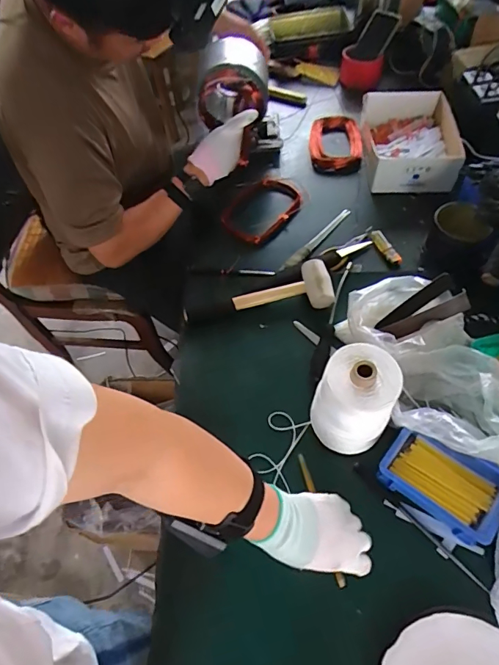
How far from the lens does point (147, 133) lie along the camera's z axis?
1.012 metres

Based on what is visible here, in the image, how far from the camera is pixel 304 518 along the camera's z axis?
48.7 centimetres

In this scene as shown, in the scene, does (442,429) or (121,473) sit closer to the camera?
(121,473)

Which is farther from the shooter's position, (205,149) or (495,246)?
(205,149)

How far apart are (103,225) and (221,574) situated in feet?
2.082

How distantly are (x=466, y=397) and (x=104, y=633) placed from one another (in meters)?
0.541

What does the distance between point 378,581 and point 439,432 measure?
206 millimetres

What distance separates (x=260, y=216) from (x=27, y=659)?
0.760 metres

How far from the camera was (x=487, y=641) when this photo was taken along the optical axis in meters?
0.492

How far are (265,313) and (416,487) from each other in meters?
0.360

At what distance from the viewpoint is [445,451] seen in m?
0.590

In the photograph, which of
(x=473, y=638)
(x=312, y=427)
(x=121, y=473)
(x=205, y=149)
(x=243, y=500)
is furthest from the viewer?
(x=205, y=149)

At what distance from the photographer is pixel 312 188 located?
3.096 ft

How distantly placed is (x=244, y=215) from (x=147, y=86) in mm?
349

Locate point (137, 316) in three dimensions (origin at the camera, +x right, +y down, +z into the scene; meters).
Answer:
(-0.315, -0.044, 1.206)

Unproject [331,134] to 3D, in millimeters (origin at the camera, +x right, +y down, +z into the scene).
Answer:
(192, -464, 1005)

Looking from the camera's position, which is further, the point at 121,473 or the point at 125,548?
the point at 125,548

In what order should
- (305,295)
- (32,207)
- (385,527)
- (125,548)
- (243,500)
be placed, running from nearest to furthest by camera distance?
(243,500), (385,527), (305,295), (32,207), (125,548)

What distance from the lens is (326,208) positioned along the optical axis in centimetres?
89.4

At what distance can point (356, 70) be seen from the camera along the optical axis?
3.557 feet

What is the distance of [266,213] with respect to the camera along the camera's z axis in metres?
0.885

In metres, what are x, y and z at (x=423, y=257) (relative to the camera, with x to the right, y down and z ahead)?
(0.326, -0.141, 0.803)

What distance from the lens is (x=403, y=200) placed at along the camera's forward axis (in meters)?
0.874
